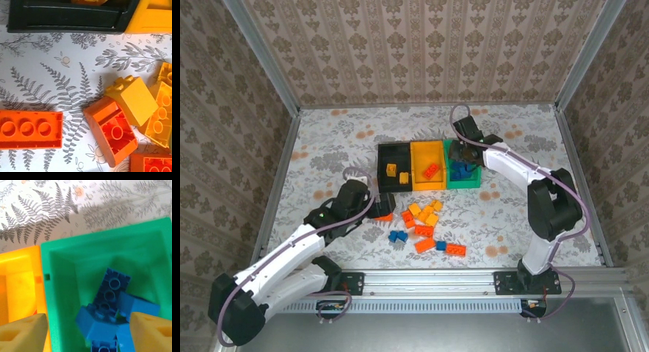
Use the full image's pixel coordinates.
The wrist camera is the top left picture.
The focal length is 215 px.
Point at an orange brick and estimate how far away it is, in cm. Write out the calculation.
Location: (26, 129)
Edges: (24, 148), (26, 111)
Apparent span = sqrt((26 - 24)^2 + (148 - 111)^2) = 37 px
Physical span ≈ 3.0 cm
Depth = focal length * physical span / apparent span = 215 * 3.0 / 37 = 17.4 cm
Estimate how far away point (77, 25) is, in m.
0.200
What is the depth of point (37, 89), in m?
0.207
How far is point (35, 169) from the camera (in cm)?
19.2
